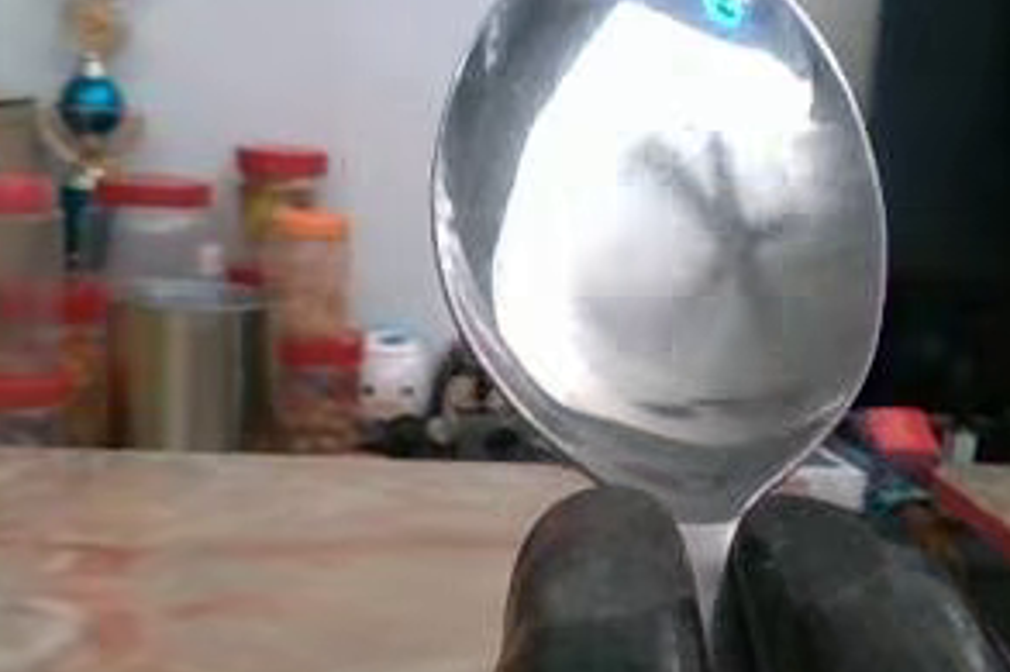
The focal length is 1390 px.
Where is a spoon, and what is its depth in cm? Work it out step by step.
Position in the image: (660, 218)
Endpoints: (487, 17), (843, 416)
Size in the image = √((843 - 487)² + (416 - 17)²) = 535 px
Actual size ≈ 4.7 cm
Depth = focal length · actual size / size in the image = 1390 · 4.7 / 535 = 12.2 cm
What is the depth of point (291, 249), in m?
1.251
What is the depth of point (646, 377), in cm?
11.6
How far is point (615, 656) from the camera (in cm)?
7.2
